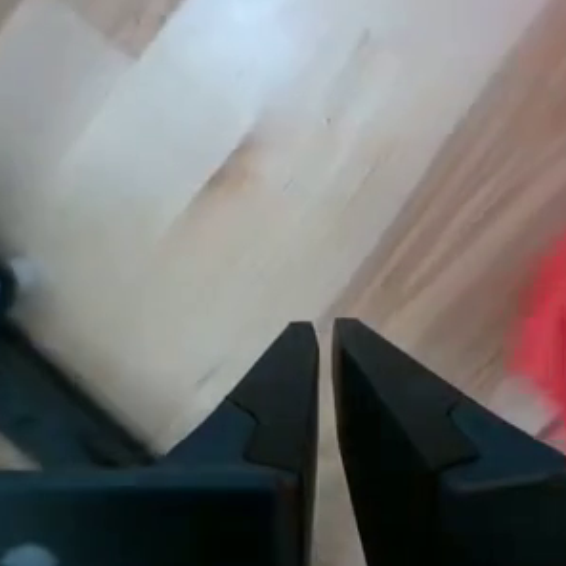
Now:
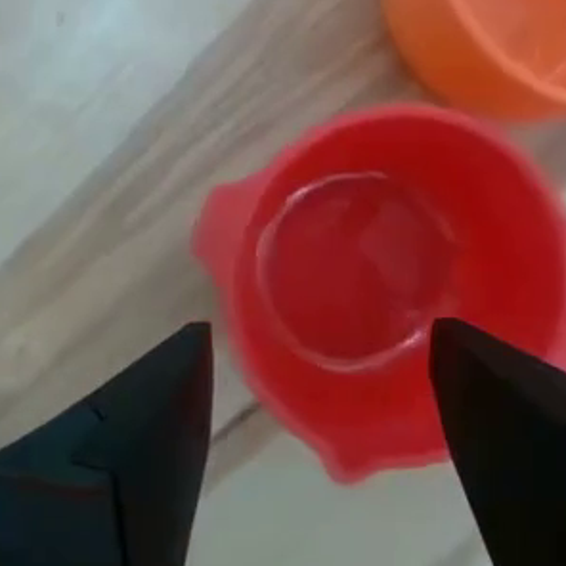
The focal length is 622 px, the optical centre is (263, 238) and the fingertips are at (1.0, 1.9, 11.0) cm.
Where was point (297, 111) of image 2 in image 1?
[551, 167]
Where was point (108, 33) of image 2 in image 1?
[371, 124]
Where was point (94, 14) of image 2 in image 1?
[357, 111]
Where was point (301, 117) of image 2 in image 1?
[556, 171]
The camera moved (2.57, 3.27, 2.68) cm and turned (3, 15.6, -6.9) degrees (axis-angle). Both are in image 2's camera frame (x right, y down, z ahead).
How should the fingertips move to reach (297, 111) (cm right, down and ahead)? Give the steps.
Match in image 1: (551, 167)
Lens distortion: small
Without the rotation = (551, 167) rotated by (-3, -15.6, 6.9) degrees = (368, 227)
Parallax in y = 227 - 111 = 116 px
Pixels from centre = 227 - 238 = -11 px
Depth = (focal length * move down - pixels from centre * move ahead) / parallax = (622 * 3.27 - (-11) * 2.68) / 116 = (2033.94 - (-29.48)) / 116 = 2063.42 / 116 = 17.8 cm
Right of the camera = (x - centre x) * depth / focal length = (297 - 263) * 17.8 / 622 = 1.0 cm
Down from the camera = (y - centre y) * depth / focal length = (111 - 238) * 17.8 / 622 = -3.6 cm
Offset = (right, down, depth) - fingertips = (1.0, -3.6, 17.8) - (1.0, 1.9, 11.0) = (0.0, -5.5, 6.8) cm
Would the fingertips close on that exact spot? no
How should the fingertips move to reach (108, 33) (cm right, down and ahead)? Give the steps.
Match in image 1: (371, 124)
Lens distortion: small
Without the rotation = (371, 124) rotated by (-3, -15.6, 6.9) degrees = (211, 162)
Parallax in y = 162 - 33 = 129 px
Pixels from centre = 162 - 238 = -76 px
Depth = (focal length * move down - pixels from centre * move ahead) / parallax = (622 * 3.27 - (-76) * 2.68) / 129 = (2033.94 - (-203.68)) / 129 = 2237.62 / 129 = 17.3 cm
Right of the camera = (x - centre x) * depth / focal length = (108 - 263) * 17.3 / 622 = -4.3 cm
Down from the camera = (y - centre y) * depth / focal length = (33 - 238) * 17.3 / 622 = -5.7 cm
Offset = (right, down, depth) - fingertips = (-4.3, -5.7, 17.3) - (1.0, 1.9, 11.0) = (-5.3, -7.6, 6.3) cm
Would the fingertips close on that exact spot? no
